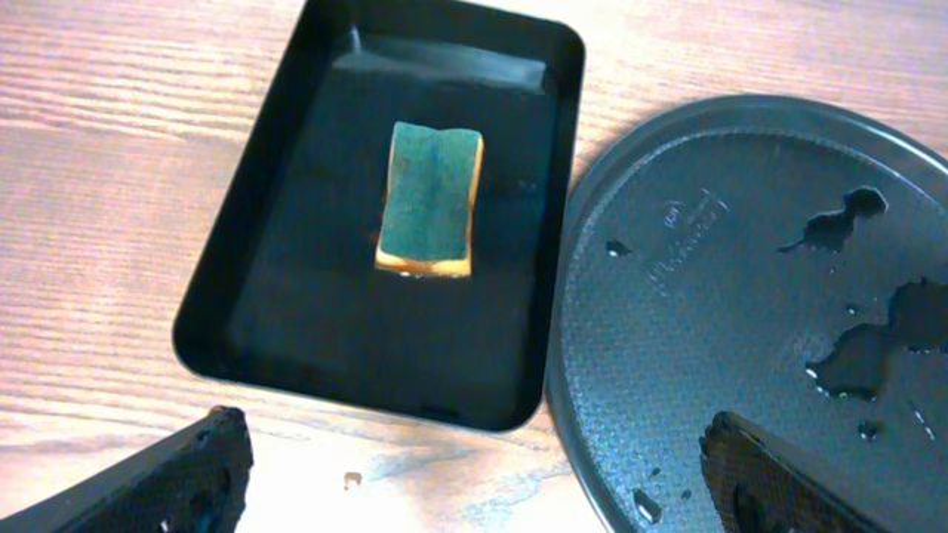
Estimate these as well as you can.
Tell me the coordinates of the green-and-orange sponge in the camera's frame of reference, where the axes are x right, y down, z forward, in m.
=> [-0.028, -0.041, 0.285]
